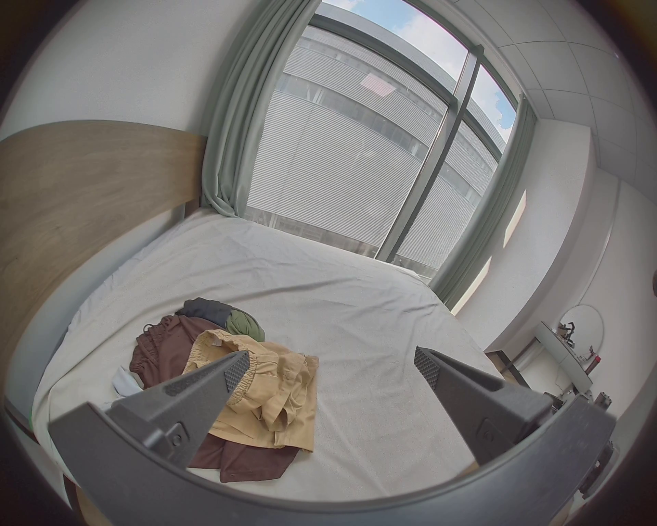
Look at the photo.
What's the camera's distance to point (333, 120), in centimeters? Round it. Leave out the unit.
107
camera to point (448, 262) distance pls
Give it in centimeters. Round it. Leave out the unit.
170
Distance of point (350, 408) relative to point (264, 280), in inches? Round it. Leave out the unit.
22
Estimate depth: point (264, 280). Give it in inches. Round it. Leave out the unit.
28
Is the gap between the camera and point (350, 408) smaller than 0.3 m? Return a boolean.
false
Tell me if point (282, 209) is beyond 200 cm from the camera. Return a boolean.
false
